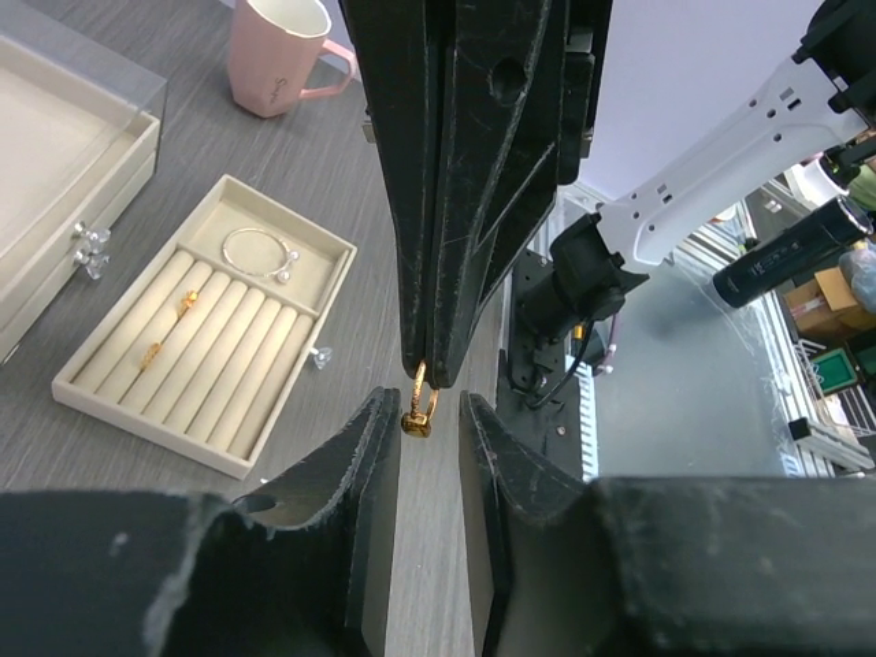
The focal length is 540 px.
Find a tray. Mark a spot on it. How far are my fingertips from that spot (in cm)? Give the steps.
Where the fingertips would meet: at (427, 397), depth ≈ 14.9 cm
Tray: at (144, 431), depth ≈ 35.0 cm
Ahead = object depth - fingertip depth = 35.0 - 14.9 = 20.1 cm
Right of the fingertips ≈ -19.0 cm
Down from the fingertips ≈ 4.8 cm
Total distance = sqrt(ahead^2 + right^2 + down^2) = sqrt(20.1^2 + (-19.0)^2 + 4.8^2) = 28.1 cm
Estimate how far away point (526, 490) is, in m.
0.077
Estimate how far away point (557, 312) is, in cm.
56.5
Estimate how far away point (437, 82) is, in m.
0.127
